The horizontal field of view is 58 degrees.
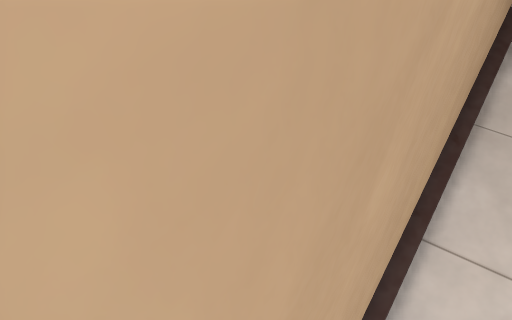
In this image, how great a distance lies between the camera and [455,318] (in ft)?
3.955

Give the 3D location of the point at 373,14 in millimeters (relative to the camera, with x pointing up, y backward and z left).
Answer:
(84, -267, -68)

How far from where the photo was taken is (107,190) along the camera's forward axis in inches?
4.81

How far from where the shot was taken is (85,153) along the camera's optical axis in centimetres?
11.0

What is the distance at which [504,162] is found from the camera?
141.4cm

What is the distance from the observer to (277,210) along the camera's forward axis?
0.252 metres

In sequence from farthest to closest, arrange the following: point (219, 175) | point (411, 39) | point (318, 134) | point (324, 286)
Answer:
point (324, 286), point (411, 39), point (318, 134), point (219, 175)

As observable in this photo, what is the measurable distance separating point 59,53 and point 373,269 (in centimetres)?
89.3

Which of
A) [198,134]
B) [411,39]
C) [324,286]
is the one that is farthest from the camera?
[324,286]

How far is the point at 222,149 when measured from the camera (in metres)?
0.169

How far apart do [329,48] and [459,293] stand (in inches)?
47.44

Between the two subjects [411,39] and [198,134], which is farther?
[411,39]

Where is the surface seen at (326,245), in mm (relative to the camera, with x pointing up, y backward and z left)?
(-76, -407, -62)

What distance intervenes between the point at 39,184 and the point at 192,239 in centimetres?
8.2

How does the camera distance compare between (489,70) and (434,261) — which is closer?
(434,261)

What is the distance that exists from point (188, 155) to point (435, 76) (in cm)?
53.7

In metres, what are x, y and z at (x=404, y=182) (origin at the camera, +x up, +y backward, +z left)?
(-0.038, -0.785, -0.253)

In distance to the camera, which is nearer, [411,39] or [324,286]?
[411,39]

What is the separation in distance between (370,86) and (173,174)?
0.216 meters

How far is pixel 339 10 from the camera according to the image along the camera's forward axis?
21.8 centimetres

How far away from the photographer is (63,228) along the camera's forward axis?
0.113 metres

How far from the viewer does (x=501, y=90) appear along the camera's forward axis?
1.553 metres

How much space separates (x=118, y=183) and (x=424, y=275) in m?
1.294
